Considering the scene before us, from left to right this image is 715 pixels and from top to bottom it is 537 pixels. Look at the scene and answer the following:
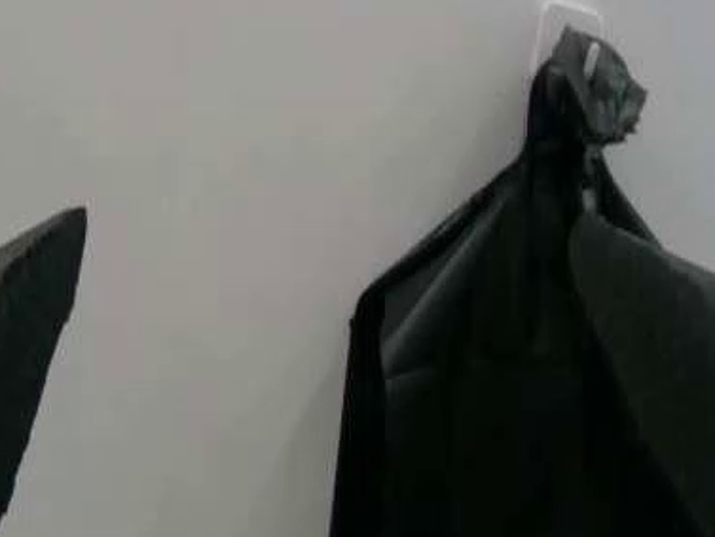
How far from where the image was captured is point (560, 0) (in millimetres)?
488

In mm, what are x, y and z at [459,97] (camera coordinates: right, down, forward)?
(77, -97, 479)

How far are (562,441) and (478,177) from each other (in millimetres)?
163

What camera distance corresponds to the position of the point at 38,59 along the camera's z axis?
0.407 meters

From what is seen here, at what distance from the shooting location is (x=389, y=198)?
47.5cm

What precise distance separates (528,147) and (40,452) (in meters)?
0.403

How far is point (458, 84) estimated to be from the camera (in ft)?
1.568

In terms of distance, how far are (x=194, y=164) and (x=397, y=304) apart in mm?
165

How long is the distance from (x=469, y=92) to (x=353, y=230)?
0.118 meters

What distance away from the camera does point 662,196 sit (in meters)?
0.526

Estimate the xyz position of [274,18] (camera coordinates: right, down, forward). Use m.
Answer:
(-0.061, -0.137, 0.441)

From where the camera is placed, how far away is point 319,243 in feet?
1.533

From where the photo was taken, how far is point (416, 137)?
18.71 inches

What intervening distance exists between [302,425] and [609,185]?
26.6 centimetres

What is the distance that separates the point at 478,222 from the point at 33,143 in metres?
0.323

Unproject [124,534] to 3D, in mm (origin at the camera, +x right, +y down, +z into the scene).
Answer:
(-178, 153, 458)

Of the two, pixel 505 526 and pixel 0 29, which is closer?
pixel 0 29

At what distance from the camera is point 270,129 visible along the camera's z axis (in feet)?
1.475

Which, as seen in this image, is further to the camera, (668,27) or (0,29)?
(668,27)

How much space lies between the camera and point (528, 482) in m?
0.494
